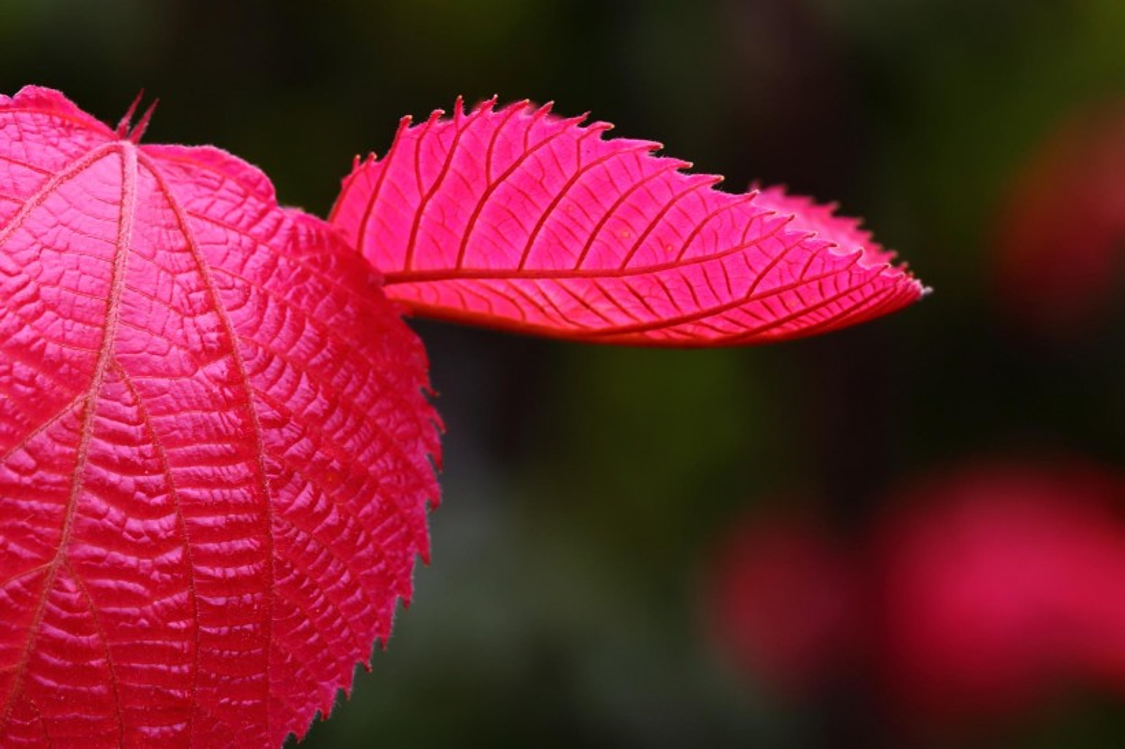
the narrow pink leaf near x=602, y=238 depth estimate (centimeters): 23.9
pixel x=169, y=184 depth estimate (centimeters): 23.7
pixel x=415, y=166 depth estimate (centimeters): 24.2
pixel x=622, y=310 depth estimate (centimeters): 24.5
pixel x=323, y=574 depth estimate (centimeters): 23.1
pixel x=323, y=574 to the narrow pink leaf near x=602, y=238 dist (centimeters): 5.1
